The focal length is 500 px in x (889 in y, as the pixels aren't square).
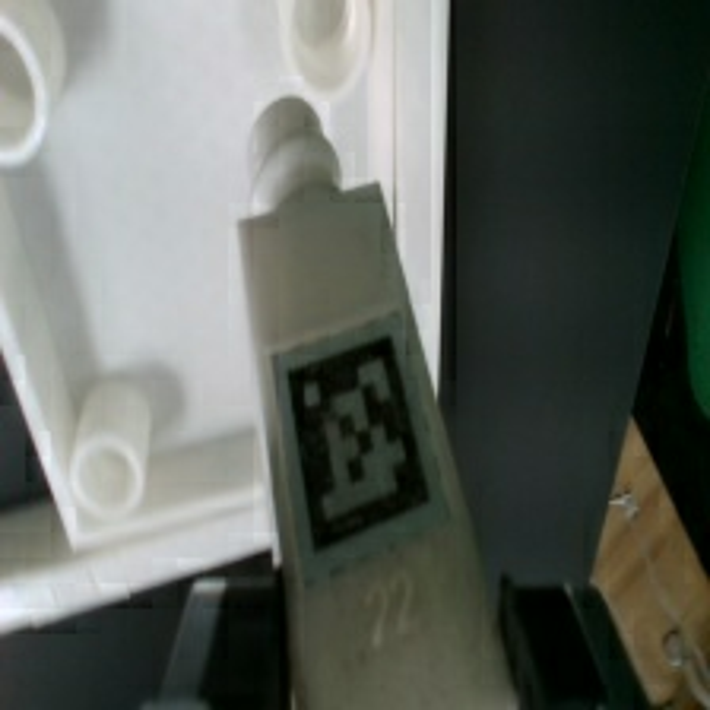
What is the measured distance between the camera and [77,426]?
0.827ft

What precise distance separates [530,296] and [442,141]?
10.7cm

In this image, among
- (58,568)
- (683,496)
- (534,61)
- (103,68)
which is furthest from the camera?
(683,496)

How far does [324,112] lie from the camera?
0.224 m

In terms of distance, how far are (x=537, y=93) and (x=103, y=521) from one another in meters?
0.252

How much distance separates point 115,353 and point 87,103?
0.241ft

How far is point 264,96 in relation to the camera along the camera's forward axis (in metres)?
0.216

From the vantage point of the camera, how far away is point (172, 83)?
8.12 inches

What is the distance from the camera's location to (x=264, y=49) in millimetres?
209

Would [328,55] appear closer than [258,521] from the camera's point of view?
Yes

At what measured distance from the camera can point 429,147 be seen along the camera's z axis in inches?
8.23

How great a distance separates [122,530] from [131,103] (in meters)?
0.129

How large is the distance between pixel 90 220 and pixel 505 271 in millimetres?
207

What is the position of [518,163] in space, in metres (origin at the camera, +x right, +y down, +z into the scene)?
(0.080, -0.053, 0.255)

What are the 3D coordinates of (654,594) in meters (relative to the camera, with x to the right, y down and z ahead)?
(1.250, 0.586, 2.134)

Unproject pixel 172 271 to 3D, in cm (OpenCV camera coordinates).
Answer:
(-8.9, -2.1, 23.8)

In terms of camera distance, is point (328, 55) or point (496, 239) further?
point (496, 239)

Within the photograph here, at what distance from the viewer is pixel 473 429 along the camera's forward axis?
1.049 feet

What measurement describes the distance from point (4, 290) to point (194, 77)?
0.098 meters

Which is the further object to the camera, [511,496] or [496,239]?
[511,496]

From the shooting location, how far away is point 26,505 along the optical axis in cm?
27.2

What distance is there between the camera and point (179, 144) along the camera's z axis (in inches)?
8.49

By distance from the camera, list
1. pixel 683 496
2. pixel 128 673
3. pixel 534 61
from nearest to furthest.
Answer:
pixel 534 61, pixel 128 673, pixel 683 496
